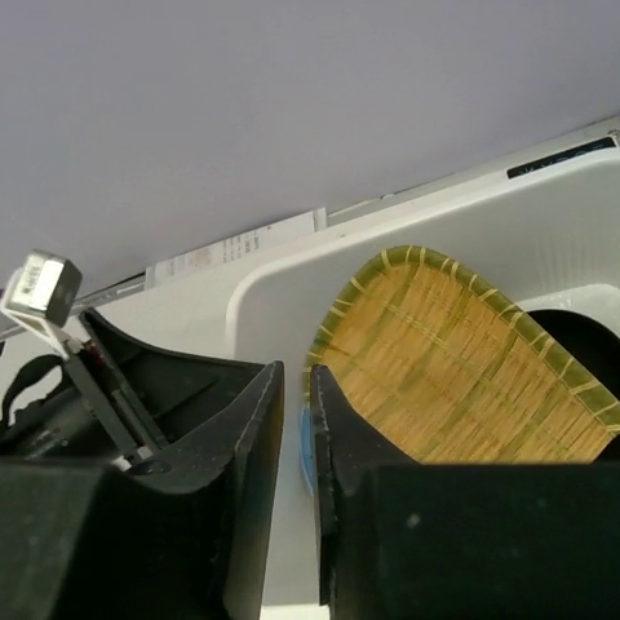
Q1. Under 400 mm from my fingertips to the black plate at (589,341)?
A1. Yes

